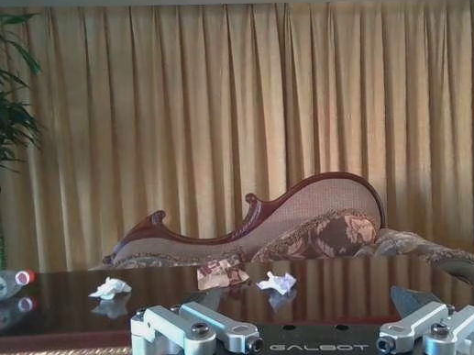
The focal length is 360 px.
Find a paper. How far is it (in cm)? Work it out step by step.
Position in the image: (113, 286)
Edges: (97, 288), (130, 288)
Size in pixels = 130 - 97 = 33 px
Real size ~ 6.5 cm
Distance = focal length * real size / size in pixels = 360 * 6.5 / 33 = 70.9 cm
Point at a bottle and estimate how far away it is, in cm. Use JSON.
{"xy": [16, 281], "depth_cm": 79.1}
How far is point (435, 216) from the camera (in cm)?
284.0
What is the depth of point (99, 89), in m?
2.621
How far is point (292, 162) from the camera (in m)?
2.740
